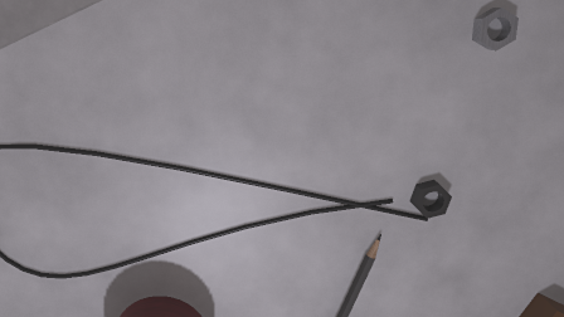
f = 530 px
Query: How far back from the lens is the nut @ column 434, row 206?
Result: 435mm.
Query: How far away does the surface at column 146, row 154 sit from the point where this was shot?
Result: 410mm.
Query: Estimate the distance from the camera to the pencil @ column 348, row 306.
Result: 450mm.
Query: camera to the surface at column 344, row 303 distance pls
Result: 453mm.
Query: Tell me the distance from the viewpoint to the surface at column 273, row 152.
Result: 418mm.
Query: Find the distance between the surface at column 146, row 259 and the camera.
Result: 434mm.
Query: Is distance camera to the surface at column 349, row 128 smaller than 200mm? Reply YES or NO.
Result: NO.
